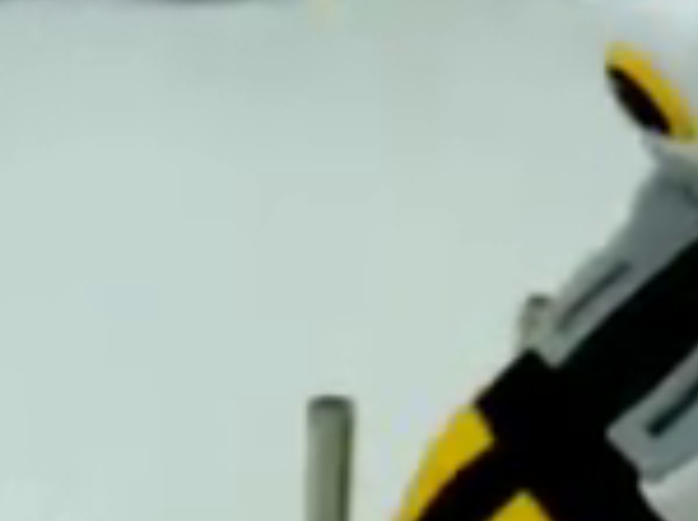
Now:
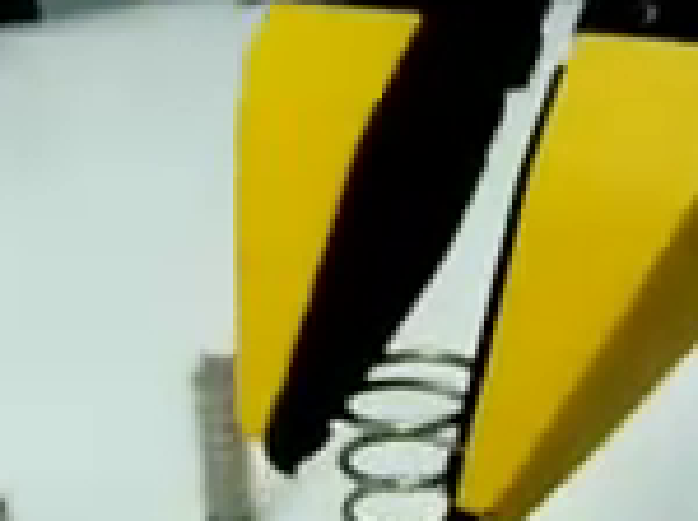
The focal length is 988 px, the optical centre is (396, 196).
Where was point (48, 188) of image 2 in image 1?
[341, 130]
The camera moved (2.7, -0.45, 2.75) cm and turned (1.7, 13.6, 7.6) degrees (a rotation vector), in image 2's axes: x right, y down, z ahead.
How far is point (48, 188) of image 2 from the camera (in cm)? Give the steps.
In image 1: (341, 130)
Lens distortion: too large to triangulate
Depth by eye ≈ 59.9 cm
